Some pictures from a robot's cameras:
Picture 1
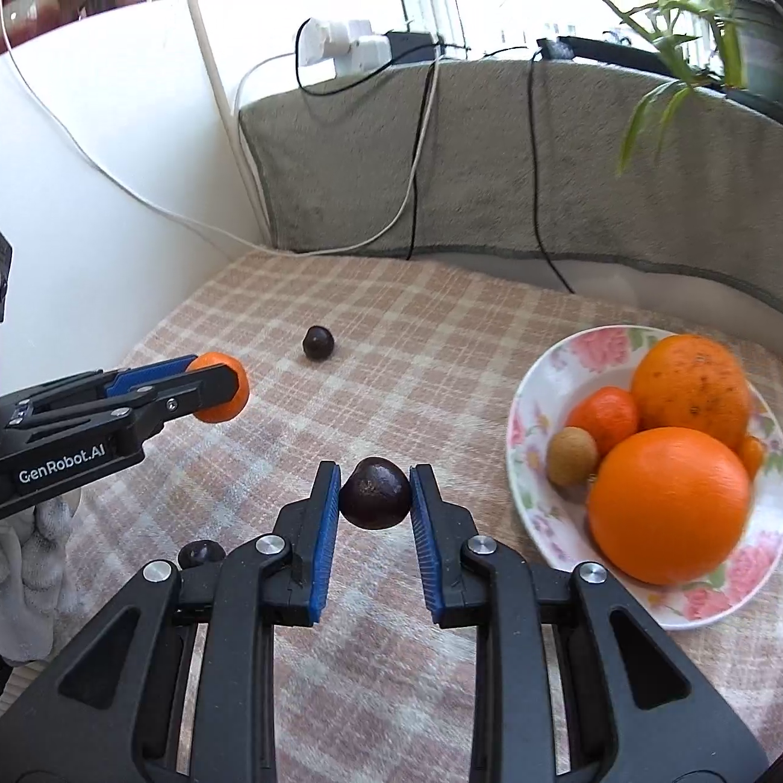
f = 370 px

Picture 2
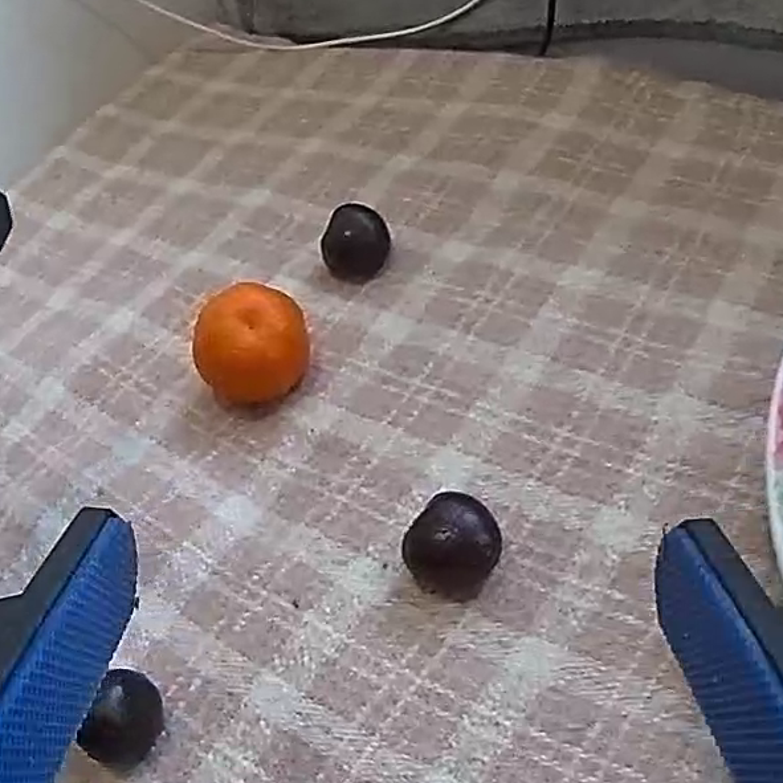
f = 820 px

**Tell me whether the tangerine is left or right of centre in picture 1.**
Right.

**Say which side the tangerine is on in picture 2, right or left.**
Left.

